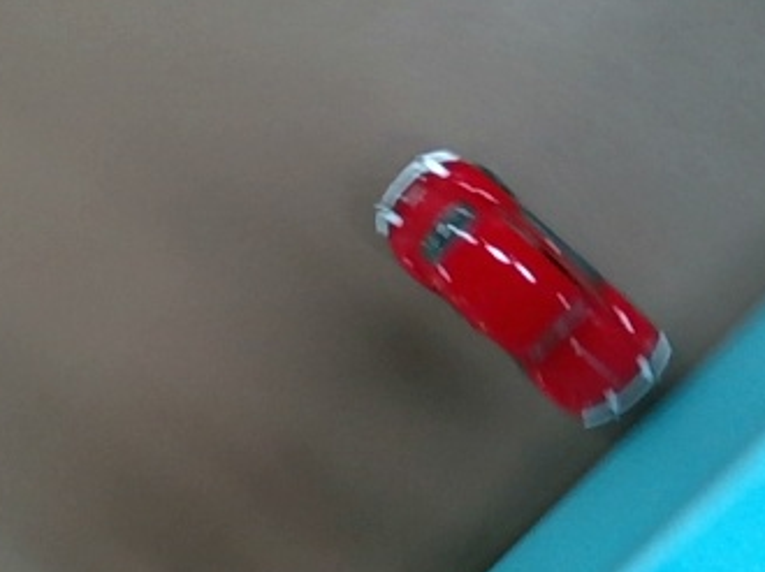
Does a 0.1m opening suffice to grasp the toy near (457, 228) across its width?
yes
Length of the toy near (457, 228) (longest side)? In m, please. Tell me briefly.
I'd guess 0.118m.
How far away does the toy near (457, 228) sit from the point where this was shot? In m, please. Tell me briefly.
Roughly 0.310m from the viewpoint.
